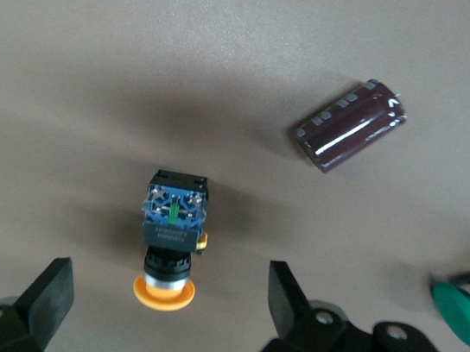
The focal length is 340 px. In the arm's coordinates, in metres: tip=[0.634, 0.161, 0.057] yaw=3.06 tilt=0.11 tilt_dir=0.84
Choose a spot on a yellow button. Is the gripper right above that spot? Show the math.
Yellow button: at (170, 250)
Going straight down, the gripper lands at: (179, 239)
Gap right in the image ≈ -0.006 m
Gap up in the image ≈ -0.009 m
Image right, in the arm's axes = (cos(yaw), sin(yaw)) = (cos(3.06), sin(3.06)) = (-0.997, 0.082)
Image up, in the arm's axes = (-sin(yaw), cos(yaw)) = (-0.082, -0.997)
Move = gap right × image right + gap up × image up = -0.006 × (-0.997, 0.082) + (-0.009) × (-0.082, -0.997) = (0.007, 0.008) m
Goal = tip + move = (0.634, 0.161) + (0.007, 0.008) = (0.641, 0.169) m
Distance to move = √(0.007² + 0.008²) = 0.011 m
Lined up (within 0.02 m)? 0.011 < 0.02, so yes
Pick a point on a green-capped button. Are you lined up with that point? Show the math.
Green-capped button: at (452, 302)
Going straight down, the gripper lands at: (179, 239)
Gap right in the image ≈ 0.166 m
Gap up in the image ≈ -0.047 m
Image right, in the arm's axes = (cos(yaw), sin(yaw)) = (cos(3.06), sin(3.06)) = (-0.997, 0.082)
Image up, in the arm's axes = (-sin(yaw), cos(yaw)) = (-0.082, -0.997)
Move = gap right × image right + gap up × image up = 0.166 × (-0.997, 0.082) + (-0.047) × (-0.082, -0.997) = (-0.162, 0.060) m
Goal = tip + move = (0.634, 0.161) + (-0.162, 0.060) = (0.472, 0.221) m
Distance to move = √((-0.162)² + 0.060²) = 0.173 m
Lined up (within 0.02 m)? 0.173 ≥ 0.02, so no
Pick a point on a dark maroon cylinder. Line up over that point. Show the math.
Dark maroon cylinder: at (351, 126)
Going straight down, the gripper lands at: (179, 239)
Gap right in the image ≈ 0.092 m
Gap up in the image ≈ 0.066 m
Image right, in the arm's axes = (cos(yaw), sin(yaw)) = (cos(3.06), sin(3.06)) = (-0.997, 0.082)
Image up, in the arm's axes = (-sin(yaw), cos(yaw)) = (-0.082, -0.997)
Move = gap right × image right + gap up × image up = 0.092 × (-0.997, 0.082) + 0.066 × (-0.082, -0.997) = (-0.097, -0.058) m
Goal = tip + move = (0.634, 0.161) + (-0.097, -0.058) = (0.537, 0.103) m
Distance to move = √((-0.097)² + (-0.058)²) = 0.113 m
Lined up already (within 0.02 m)? 0.113 ≥ 0.02, so no
